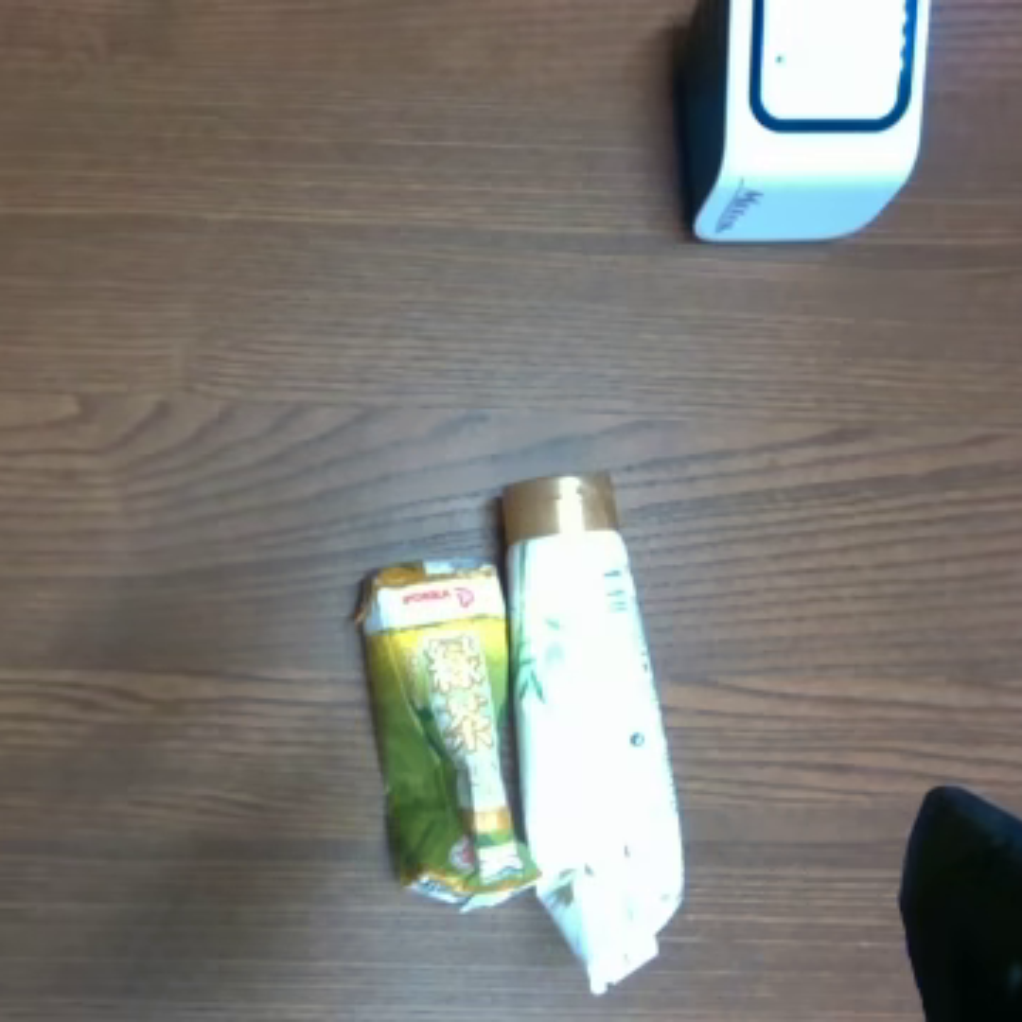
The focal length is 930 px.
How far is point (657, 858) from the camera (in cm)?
36.5
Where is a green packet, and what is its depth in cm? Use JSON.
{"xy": [435, 611], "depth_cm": 37.3}
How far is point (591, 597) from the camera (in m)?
0.372
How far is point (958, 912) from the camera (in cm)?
8.2
